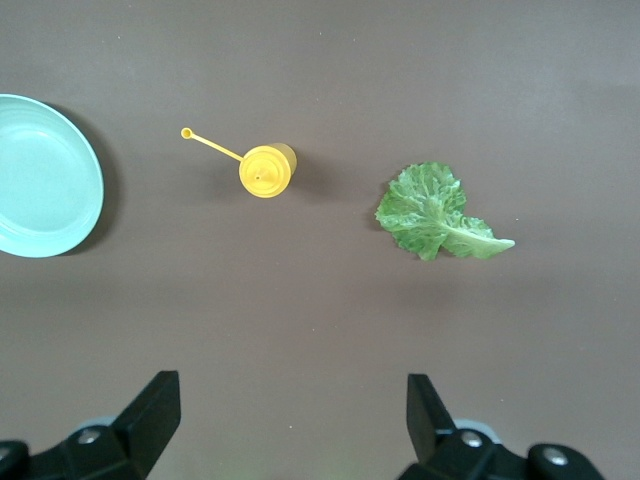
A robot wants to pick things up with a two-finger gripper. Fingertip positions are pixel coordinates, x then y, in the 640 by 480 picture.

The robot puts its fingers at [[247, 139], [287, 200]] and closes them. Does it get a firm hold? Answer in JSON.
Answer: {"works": true}

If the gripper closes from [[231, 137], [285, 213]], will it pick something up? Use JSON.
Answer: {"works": true}

